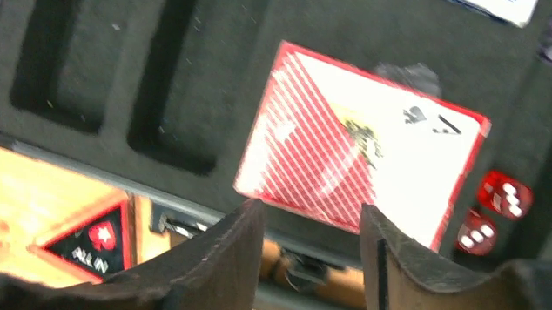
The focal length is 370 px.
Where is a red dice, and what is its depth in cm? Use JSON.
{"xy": [504, 195], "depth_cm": 17.4}
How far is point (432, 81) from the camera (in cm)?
15.8
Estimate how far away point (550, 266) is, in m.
0.035
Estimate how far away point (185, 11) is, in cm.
16.9
